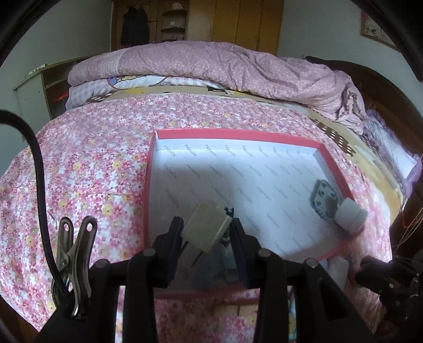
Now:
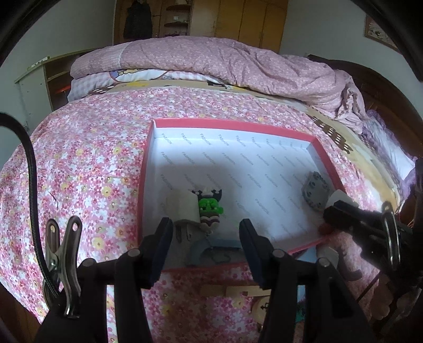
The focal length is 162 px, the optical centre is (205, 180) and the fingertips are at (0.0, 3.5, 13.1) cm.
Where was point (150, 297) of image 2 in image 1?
[160, 320]
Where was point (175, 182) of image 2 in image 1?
[181, 199]
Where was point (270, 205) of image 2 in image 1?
[280, 218]
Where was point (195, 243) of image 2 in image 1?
[208, 267]
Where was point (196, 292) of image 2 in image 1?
[209, 314]
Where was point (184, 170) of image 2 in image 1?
[190, 185]
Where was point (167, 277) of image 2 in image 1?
[178, 301]
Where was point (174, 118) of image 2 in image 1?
[176, 129]
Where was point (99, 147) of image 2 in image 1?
[97, 160]
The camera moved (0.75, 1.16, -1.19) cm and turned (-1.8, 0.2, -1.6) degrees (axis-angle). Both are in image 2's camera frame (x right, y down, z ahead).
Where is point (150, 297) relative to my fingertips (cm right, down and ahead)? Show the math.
Same point in image 1: (160, 320)
Lens distortion: too large to triangulate
Estimated depth ≈ 11.2 cm
Right of the camera ≈ -5.0 cm
Down from the camera ≈ 10.6 cm
Offset = (right, down, depth) − fingertips = (-5.0, 10.6, 11.2) − (0.0, 3.5, 13.1) = (-5.0, 7.1, -1.9) cm
Is that point where the fingertips would close? no
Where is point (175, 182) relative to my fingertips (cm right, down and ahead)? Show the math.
Same point in image 1: (181, 199)
Lens distortion: small
With the camera's turn undone = (181, 199) rotated by (1.8, -0.2, 1.6) degrees = (180, 193)
Parallax in y = 193 − 182 = 11 px
Pixels from centre = 193 − 180 = 13 px
Depth = (focal length × move down − pixels from centre × move ahead) / parallax = (162 × 1.16 − 13 × (-1.19)) / 11 = (187.92 − (-15.47)) / 11 = 203.39 / 11 = 18.5 cm
Right of the camera = (x − centre x) × depth / focal length = (175 − 205) × 18.5 / 162 = -3.4 cm
Down from the camera = (y − centre y) × depth / focal length = (182 − 180) × 18.5 / 162 = 0.2 cm
Offset = (right, down, depth) − fingertips = (-3.4, 0.2, 18.5) − (0.0, 3.5, 13.1) = (-3.4, -3.3, 5.4) cm
Is that point where the fingertips would close? no
